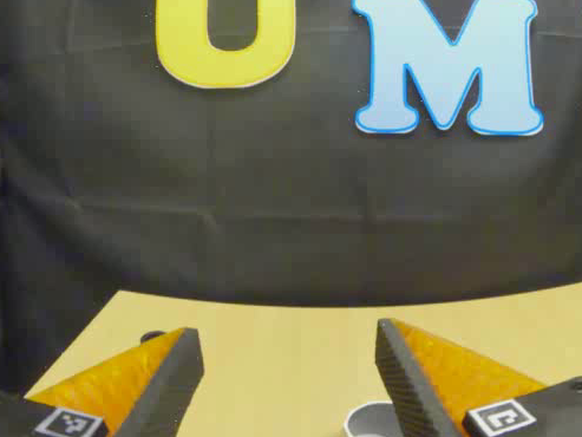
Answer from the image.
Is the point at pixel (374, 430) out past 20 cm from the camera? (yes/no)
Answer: Yes.
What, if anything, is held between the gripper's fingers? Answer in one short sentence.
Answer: The gripper's fingers are open with nothing held between them.
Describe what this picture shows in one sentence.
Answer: Two orange-and-black gripper fingers reach over a light wooden table, with a dark cloth behind it bearing a yellow letter and a blue letter M.
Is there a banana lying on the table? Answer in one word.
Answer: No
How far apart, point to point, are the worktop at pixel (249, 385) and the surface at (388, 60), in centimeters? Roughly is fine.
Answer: 70
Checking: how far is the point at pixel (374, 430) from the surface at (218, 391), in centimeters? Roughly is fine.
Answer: 23
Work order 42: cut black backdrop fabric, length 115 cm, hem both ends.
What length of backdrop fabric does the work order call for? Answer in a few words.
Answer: 115 cm
